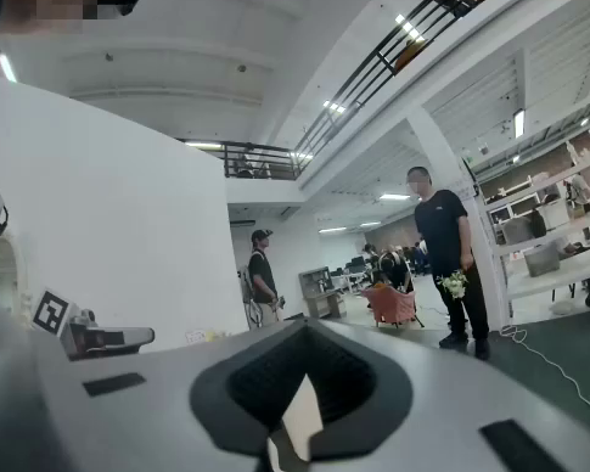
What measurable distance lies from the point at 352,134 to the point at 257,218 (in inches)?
118.98

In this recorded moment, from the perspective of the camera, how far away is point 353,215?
5971mm

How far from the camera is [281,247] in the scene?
15.283ft

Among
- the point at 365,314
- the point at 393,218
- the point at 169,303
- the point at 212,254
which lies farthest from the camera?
the point at 393,218

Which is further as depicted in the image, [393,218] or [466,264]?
[393,218]

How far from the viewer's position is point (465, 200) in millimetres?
1288

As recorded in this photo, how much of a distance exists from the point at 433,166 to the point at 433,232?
2.563 feet

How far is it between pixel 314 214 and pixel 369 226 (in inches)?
96.78

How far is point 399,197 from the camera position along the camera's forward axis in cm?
443.7

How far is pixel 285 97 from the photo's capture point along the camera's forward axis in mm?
4246

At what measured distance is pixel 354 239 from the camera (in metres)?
6.76

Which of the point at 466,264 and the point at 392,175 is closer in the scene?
the point at 466,264

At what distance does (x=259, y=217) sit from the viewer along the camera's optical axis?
4.58 metres

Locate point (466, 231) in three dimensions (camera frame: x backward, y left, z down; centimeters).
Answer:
(-106.7, -128.9, -2.2)

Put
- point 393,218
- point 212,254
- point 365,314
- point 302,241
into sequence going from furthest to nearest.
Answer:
1. point 393,218
2. point 302,241
3. point 365,314
4. point 212,254

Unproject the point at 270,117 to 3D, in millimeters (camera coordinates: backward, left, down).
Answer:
(-4985, 771, -3612)

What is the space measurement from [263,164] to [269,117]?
2.49 metres

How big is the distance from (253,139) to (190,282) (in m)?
6.31

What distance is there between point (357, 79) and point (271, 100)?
117.60 inches

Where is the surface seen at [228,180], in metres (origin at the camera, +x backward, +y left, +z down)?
(-2.960, 1.144, -0.935)

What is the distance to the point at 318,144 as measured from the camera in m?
3.68

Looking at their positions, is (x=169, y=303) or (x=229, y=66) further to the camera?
(x=229, y=66)

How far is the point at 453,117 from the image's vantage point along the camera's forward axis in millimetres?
1938
